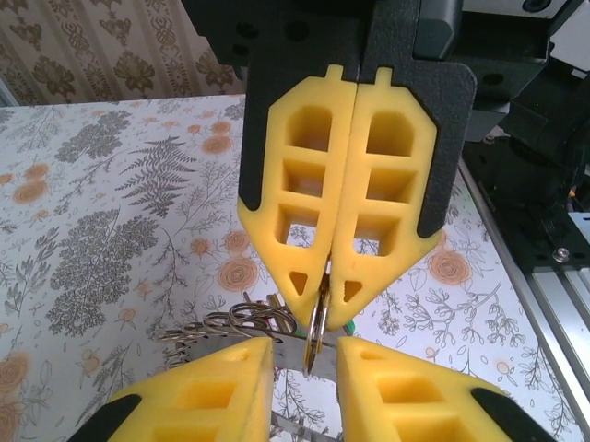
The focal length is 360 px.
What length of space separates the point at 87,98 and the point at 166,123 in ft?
0.753

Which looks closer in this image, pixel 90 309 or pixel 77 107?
pixel 90 309

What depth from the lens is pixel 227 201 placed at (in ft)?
1.368

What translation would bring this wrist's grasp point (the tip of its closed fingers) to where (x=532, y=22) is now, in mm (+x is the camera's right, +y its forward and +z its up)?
(63, 5, 90)

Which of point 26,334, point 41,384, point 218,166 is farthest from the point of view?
point 218,166

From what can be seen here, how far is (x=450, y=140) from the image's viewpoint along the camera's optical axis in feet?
0.275

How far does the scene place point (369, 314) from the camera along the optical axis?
0.314 metres

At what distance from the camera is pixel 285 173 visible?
3.69 inches

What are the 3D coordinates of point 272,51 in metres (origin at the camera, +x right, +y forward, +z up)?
(-0.006, 0.087, 0.042)

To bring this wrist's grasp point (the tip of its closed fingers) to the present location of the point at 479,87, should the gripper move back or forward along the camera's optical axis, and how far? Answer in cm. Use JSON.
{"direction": "forward", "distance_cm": 2.1}

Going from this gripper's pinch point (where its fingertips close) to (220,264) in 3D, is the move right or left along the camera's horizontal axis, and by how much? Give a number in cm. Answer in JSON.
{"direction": "left", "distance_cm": 7.9}

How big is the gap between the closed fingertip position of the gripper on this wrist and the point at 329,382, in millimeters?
206

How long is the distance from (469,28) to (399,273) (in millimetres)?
76

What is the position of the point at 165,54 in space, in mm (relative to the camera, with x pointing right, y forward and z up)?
(-218, 586, 275)

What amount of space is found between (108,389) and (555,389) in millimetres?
343

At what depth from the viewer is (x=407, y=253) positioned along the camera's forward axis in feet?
0.290

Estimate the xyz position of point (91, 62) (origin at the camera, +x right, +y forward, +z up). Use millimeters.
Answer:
(-345, 594, 267)

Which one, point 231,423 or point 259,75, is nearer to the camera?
point 231,423

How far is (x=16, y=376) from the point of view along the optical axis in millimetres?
292

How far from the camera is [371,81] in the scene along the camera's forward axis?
83mm

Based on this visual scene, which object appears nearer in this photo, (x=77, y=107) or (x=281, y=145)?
(x=281, y=145)

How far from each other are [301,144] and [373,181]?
0.023m

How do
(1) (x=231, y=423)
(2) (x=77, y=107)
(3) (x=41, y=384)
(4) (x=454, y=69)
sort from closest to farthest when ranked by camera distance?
1. (1) (x=231, y=423)
2. (4) (x=454, y=69)
3. (3) (x=41, y=384)
4. (2) (x=77, y=107)

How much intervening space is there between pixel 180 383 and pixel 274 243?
0.039m

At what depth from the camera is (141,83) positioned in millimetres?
623

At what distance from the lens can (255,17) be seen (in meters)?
0.095

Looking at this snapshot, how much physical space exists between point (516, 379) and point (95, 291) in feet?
1.226
